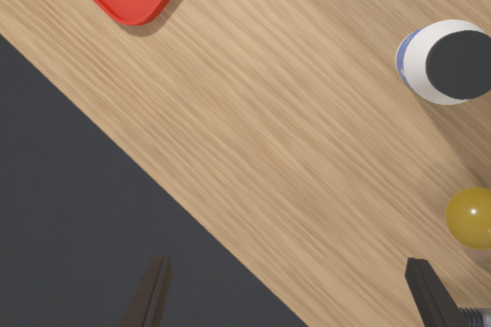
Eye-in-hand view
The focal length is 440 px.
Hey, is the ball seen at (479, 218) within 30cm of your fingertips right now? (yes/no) Yes.
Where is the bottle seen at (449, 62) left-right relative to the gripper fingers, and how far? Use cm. 7cm to the right or so.
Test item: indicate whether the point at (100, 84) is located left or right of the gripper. Left, I think.
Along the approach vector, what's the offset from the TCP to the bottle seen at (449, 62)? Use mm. Around 66mm forward.
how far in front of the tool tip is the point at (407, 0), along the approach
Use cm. Approximately 20cm.
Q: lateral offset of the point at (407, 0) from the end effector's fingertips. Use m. Roughly 0.09m to the right.
